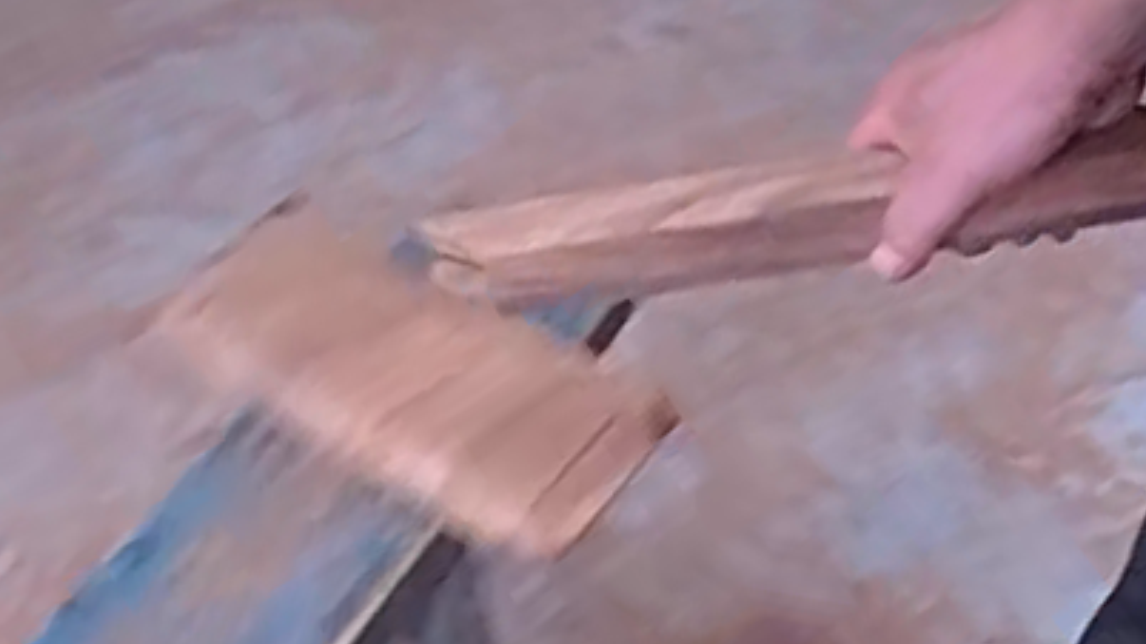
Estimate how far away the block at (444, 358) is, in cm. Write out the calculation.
Edge pixels: (204, 269), (621, 489)
Actual size ~ 26.9 cm
Size in the image = sqrt((621 - 204)**2 + (489 - 269)**2) = 471 px
Focal length ~ 1600 px
Distance from the camera = focal length * actual size / size in the image = 1600 * 26.9 / 471 = 91.4 cm
